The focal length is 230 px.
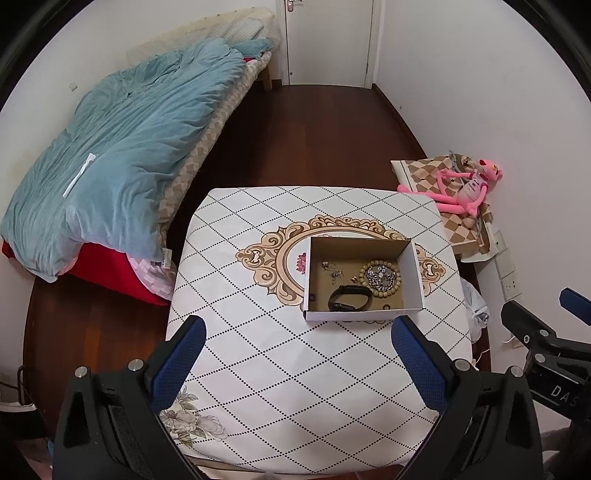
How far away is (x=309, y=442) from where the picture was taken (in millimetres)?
259

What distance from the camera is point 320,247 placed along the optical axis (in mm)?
384

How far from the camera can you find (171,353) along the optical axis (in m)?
0.07

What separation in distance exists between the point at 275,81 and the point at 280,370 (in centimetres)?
251.2

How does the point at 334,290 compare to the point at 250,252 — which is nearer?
the point at 334,290

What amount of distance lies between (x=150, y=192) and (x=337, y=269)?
17.16 inches

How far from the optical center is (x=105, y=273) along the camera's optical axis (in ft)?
1.71

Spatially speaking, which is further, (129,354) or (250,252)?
(129,354)

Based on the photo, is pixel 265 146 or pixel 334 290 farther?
pixel 265 146

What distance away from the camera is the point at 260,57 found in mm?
1229

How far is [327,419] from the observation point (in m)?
0.28

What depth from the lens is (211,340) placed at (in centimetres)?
34.8

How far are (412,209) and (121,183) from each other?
25.83 inches

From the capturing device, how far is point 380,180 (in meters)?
1.17

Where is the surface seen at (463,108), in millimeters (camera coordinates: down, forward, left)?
(-675, 692, -787)

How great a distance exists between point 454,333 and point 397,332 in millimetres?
357

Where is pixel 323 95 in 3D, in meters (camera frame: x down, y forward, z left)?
(-1.460, 1.768, -0.247)
